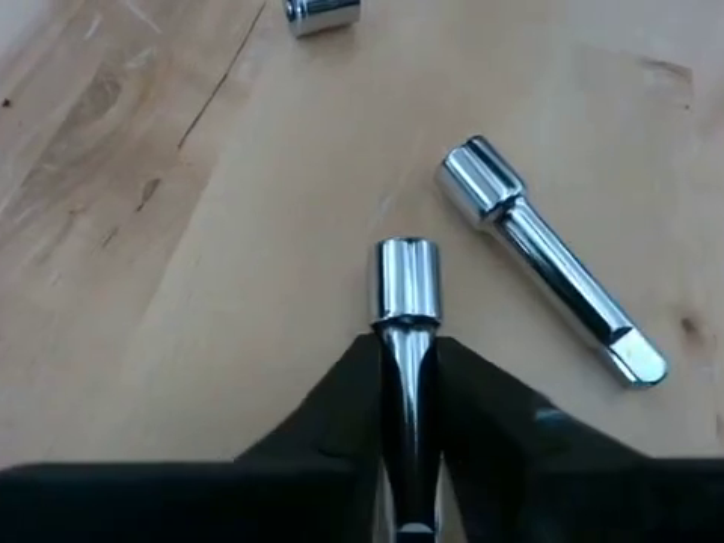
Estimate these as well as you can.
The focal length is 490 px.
Is point (100,33) at less than 2 inches from the camera? Reply YES or NO.
Answer:
NO
how far away is the pale wooden counter at (98,227) from the camera in this shot
[inches] Round it. Digits only.
Answer:
3
How much distance separates the camera from point (379,269) in inches? Round it. Digits only.
Answer:
3
I'd like the distance from the camera to point (513,144). [inches] Round it. Digits only.
Answer:
4
